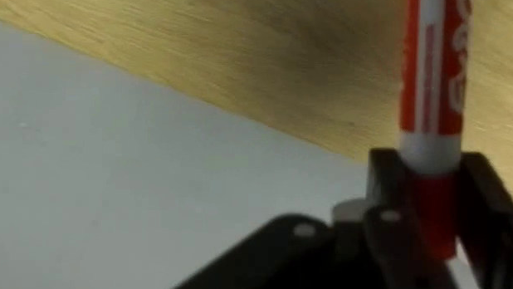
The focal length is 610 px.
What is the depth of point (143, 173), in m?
0.762
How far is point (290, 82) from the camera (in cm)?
44.9
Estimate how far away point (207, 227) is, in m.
0.747
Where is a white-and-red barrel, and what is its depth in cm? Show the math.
Pixel: (437, 18)
Opposite edges: (404, 41), (467, 47)
Apparent size = √((467 - 404)² + (47 - 41)²) = 63 px
Real size ≈ 1.5 cm
Depth = focal length × real size / apparent size = 610 × 1.5 / 63 = 14.5 cm
